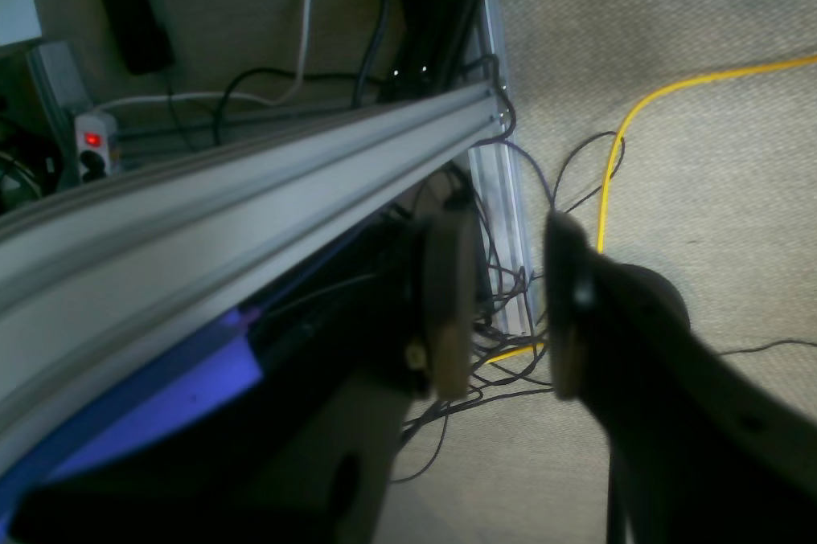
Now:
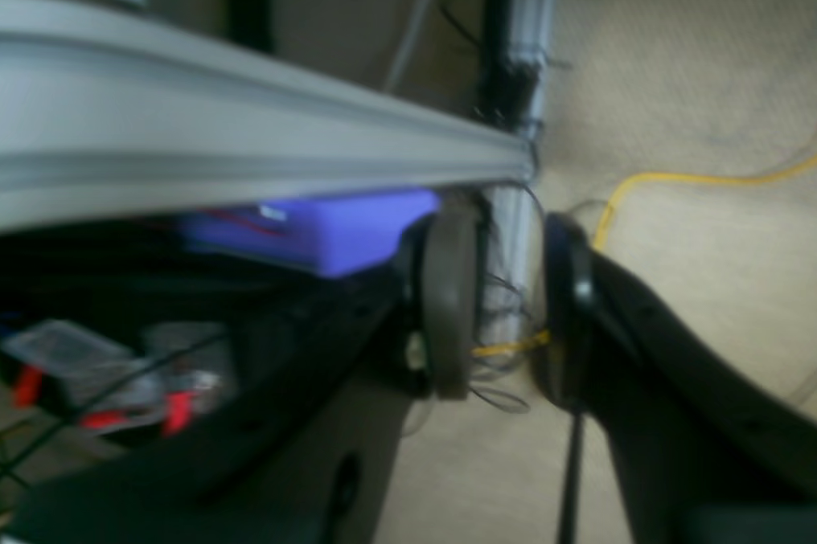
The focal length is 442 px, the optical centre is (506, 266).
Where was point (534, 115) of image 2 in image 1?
[490, 44]
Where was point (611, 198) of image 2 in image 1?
[620, 127]
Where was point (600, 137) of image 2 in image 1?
[588, 44]
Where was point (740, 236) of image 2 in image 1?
[807, 136]
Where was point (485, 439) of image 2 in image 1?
[534, 413]
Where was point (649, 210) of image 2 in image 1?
[674, 128]
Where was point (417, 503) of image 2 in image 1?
[483, 477]
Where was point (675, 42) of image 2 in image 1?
out of view
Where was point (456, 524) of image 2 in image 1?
[526, 490]
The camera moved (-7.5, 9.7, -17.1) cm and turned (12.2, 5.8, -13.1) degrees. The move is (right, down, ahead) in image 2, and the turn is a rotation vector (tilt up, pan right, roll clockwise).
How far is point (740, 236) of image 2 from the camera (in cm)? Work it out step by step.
In image 1: (807, 136)
Lens distortion: small
Without the rotation = (807, 136) rotated by (-12.2, -5.8, 13.1) degrees = (749, 298)
Shift in y = 298 - 236 = 62 px
Pixels from centre = 298 - 266 = 32 px
Depth = (focal length * move down - pixels from centre * move ahead) / shift = (442 * 9.7 - 32 * (-17.1)) / 62 = (4287.4 - (-547.2)) / 62 = 4834.6 / 62 = 78.0 cm
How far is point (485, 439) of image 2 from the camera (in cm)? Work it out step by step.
In image 1: (534, 413)
Lens distortion: small
Without the rotation = (534, 413) rotated by (-12.2, -5.8, 13.1) degrees = (441, 525)
Shift in y = 525 - 439 = 86 px
Pixels from centre = 525 - 266 = 259 px
Depth = (focal length * move down - pixels from centre * move ahead) / shift = (442 * 9.7 - 259 * (-17.1)) / 86 = (4287.4 - (-4428.9)) / 86 = 8716.3 / 86 = 101.4 cm
